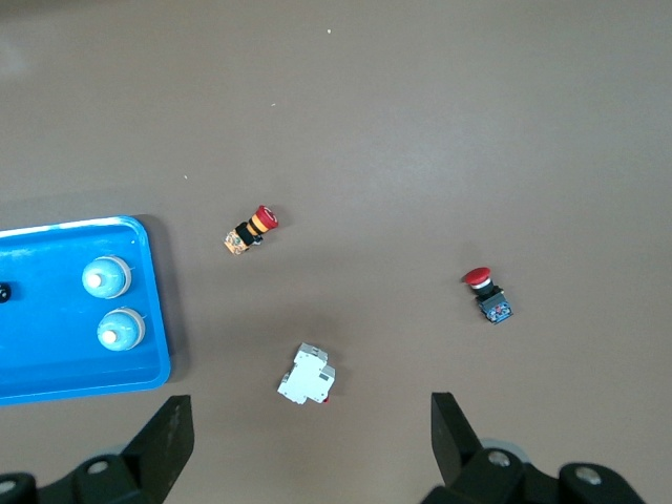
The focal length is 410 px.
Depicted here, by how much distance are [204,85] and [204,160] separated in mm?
106

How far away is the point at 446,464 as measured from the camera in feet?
0.42

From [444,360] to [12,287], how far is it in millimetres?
682

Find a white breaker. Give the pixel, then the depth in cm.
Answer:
[307, 375], 59.3 cm

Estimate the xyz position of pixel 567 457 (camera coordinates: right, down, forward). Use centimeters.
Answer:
(35.9, 31.9, 63.0)

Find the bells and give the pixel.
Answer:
(106, 278)

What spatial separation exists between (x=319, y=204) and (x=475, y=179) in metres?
0.23

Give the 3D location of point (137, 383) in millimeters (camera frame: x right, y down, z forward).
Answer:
(-306, 198, 613)

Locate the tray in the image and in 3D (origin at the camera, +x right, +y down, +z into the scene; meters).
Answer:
(62, 373), at (-0.442, 0.191, 0.644)

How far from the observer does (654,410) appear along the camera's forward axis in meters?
0.61

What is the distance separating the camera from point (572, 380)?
0.61 m

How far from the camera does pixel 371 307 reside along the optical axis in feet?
2.01

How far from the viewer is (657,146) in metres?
0.57

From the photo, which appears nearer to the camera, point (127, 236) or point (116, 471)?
point (116, 471)

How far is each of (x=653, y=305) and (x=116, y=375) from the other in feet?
2.70

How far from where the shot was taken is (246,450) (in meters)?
0.65

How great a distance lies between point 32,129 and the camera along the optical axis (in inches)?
23.61

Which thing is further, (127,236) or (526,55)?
(127,236)

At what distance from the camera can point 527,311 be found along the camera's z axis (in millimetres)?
604

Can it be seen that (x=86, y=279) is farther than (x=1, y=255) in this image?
No
